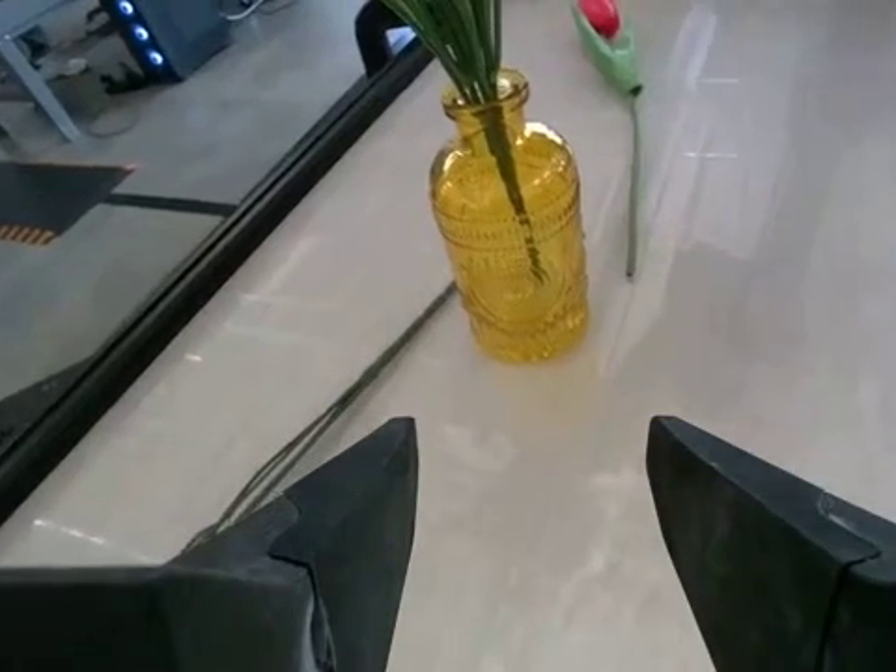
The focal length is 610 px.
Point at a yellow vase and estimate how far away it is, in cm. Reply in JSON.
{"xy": [510, 226], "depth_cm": 24.2}
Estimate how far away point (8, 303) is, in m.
2.003
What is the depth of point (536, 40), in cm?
55.4
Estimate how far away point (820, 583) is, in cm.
6.0
